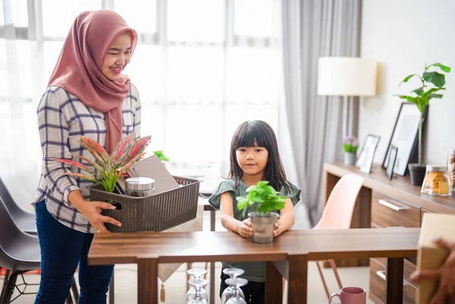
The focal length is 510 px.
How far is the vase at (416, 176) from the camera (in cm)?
281.1
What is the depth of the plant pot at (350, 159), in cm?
372.7
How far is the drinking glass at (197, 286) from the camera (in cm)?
148.6
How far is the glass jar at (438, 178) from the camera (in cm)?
253.7
